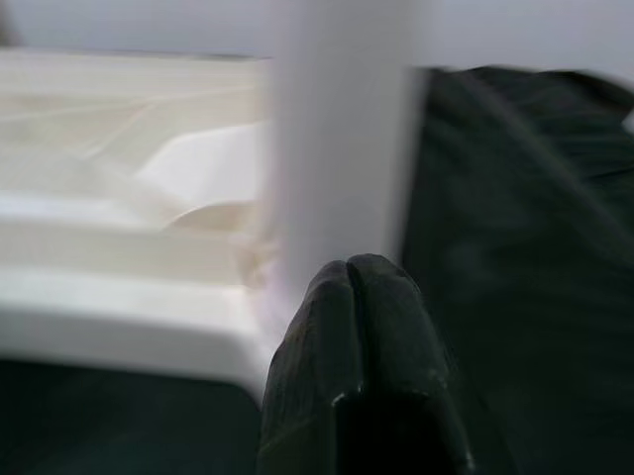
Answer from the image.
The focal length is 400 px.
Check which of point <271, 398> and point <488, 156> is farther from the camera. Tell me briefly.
Point <488, 156> is farther.
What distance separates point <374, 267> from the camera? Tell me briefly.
That's 7.8 cm.
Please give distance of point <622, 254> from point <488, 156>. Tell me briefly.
My estimate is 13.6 cm.
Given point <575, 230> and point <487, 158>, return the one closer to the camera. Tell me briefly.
The closer one is point <575, 230>.
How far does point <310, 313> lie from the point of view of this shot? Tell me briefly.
Maybe 7.0 cm.
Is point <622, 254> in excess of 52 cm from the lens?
nope
